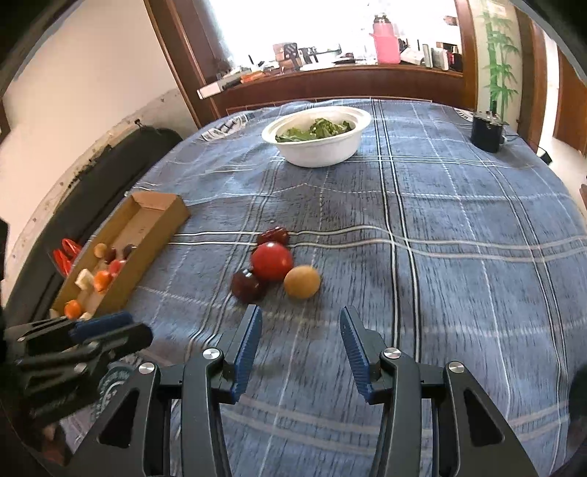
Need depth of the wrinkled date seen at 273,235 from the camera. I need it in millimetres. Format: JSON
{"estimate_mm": 202}
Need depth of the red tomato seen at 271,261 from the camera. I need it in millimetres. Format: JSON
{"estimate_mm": 177}
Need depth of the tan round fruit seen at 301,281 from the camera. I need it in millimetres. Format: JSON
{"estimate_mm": 162}
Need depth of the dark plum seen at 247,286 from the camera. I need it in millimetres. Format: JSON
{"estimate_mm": 175}
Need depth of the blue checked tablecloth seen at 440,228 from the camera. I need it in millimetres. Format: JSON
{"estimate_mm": 181}
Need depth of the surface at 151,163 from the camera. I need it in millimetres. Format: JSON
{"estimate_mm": 1009}
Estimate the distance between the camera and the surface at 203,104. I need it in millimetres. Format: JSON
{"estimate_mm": 1142}
